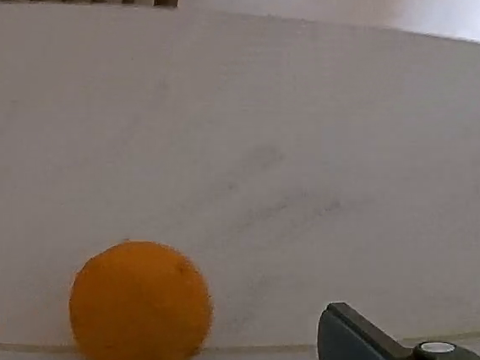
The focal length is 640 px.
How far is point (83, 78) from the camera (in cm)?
40.5
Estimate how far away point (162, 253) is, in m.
0.232
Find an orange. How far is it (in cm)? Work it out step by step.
Location: (141, 322)
Edges: (68, 311), (213, 311)
Size in the image = 213 - 68 = 145 px
Actual size ≈ 5.4 cm
Distance = focal length * actual size / size in the image = 640 * 5.4 / 145 = 23.8 cm
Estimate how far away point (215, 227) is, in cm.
31.1
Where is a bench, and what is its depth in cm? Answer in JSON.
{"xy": [160, 123], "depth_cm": 37.4}
